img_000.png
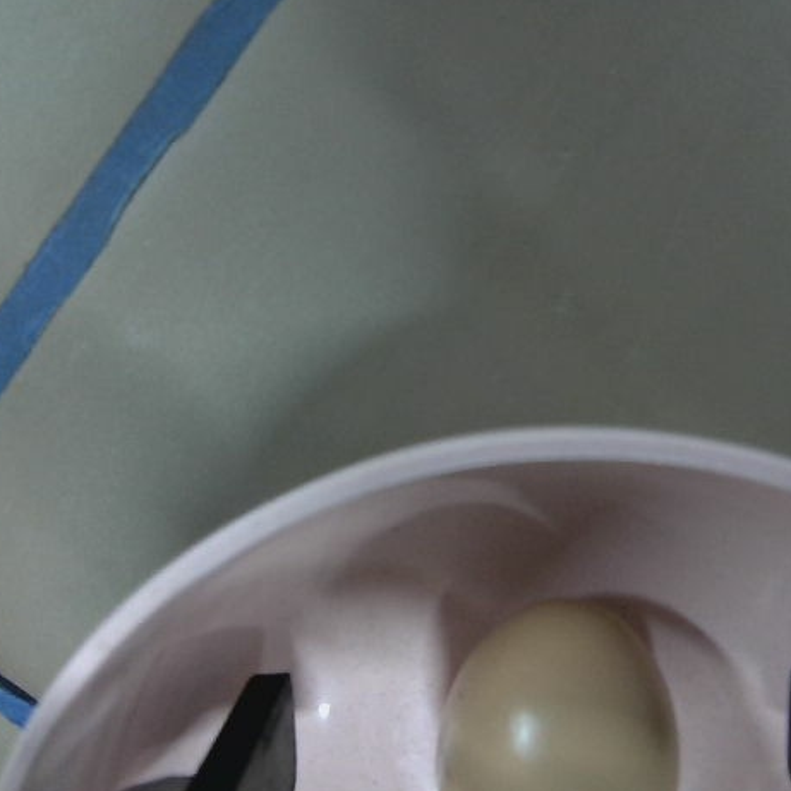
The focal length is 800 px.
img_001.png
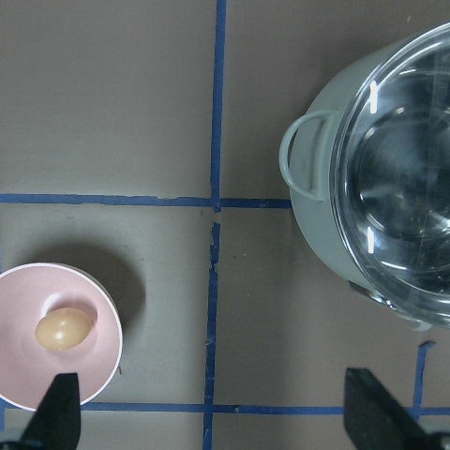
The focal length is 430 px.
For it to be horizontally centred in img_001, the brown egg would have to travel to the right.
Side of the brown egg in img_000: right.
